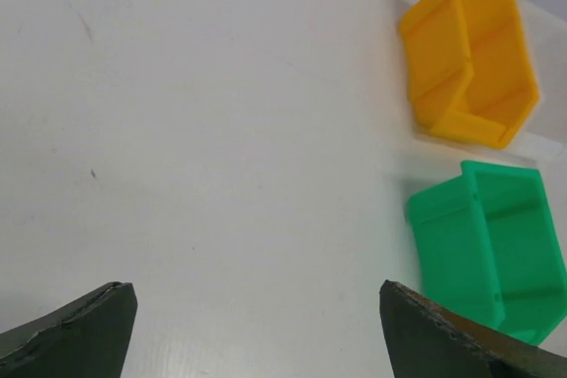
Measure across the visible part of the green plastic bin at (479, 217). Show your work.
Physical size ≈ 13.8 cm
Edge pixels: (422, 274), (556, 238)
Size in pixels = √((556 - 422)² + (274 - 238)²) = 139 px
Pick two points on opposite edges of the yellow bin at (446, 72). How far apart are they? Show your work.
Physical size ≈ 14.6 cm
Edge pixels: (409, 81), (531, 63)
Size in pixels = √((531 - 409)² + (81 - 63)²) = 123 px
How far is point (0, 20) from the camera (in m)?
0.31
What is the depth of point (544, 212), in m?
0.42
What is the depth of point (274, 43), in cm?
41.9
